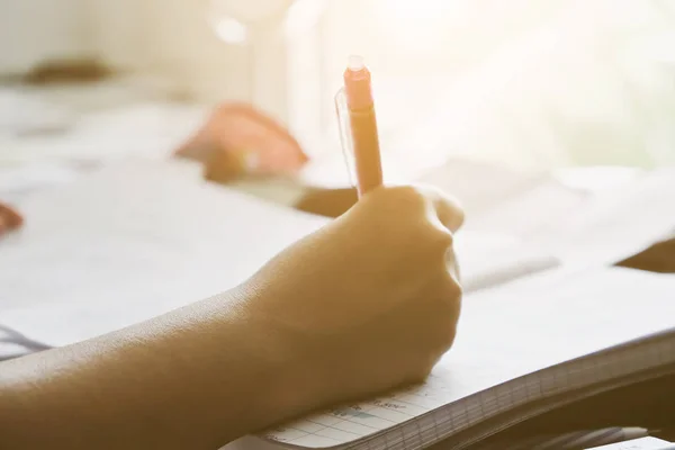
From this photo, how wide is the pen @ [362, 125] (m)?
About 0.010 m.
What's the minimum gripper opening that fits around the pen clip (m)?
About 0.005 m.
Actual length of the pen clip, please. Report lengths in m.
It measures roughly 0.041 m.
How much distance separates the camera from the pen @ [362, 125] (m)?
0.515 m from the camera.
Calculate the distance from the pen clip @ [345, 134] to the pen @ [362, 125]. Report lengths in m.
~0.037 m
